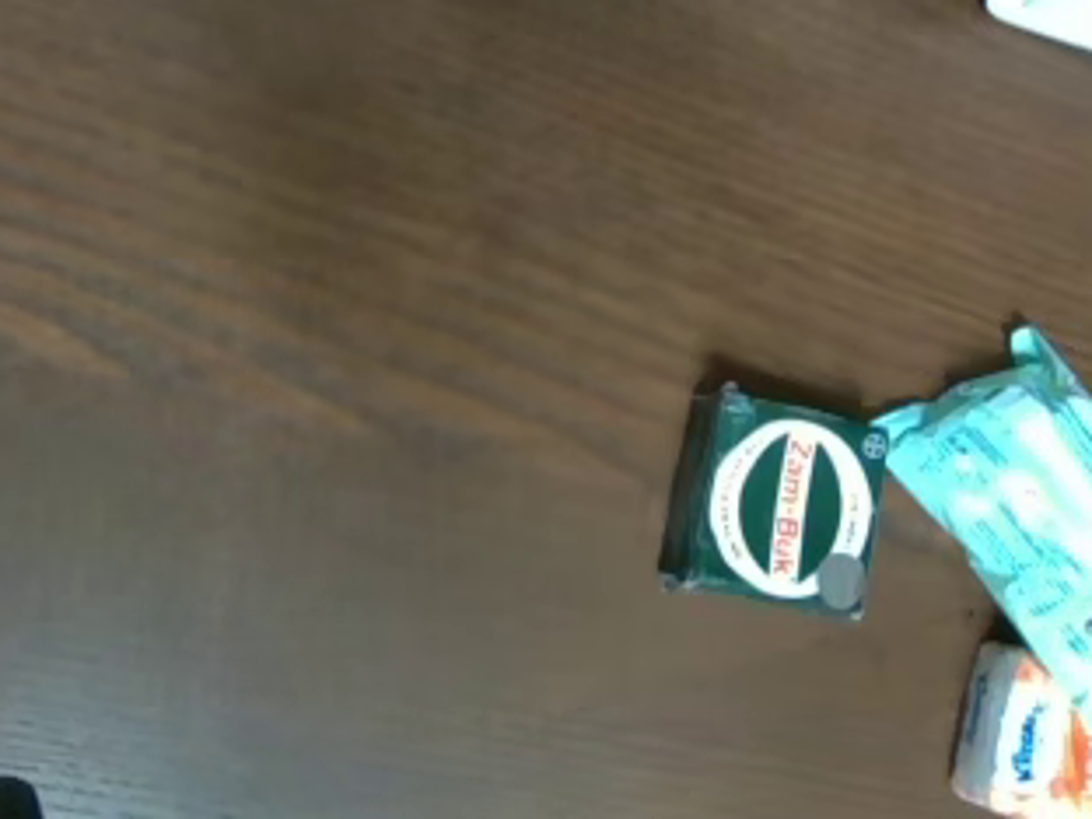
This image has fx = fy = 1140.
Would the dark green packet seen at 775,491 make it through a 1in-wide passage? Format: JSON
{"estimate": false}
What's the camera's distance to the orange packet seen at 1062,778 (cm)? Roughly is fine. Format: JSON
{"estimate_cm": 38}
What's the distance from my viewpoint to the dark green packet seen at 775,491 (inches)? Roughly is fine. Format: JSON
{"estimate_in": 14}
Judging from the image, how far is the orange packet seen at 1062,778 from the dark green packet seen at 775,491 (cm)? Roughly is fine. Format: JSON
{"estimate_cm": 14}
